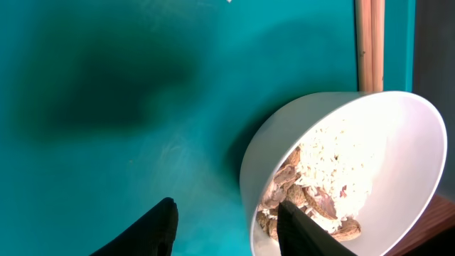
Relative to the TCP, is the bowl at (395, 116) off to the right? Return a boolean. true
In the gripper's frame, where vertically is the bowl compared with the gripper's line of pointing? up: 2.1 cm
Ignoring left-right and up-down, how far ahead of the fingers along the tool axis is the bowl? 5.1 cm
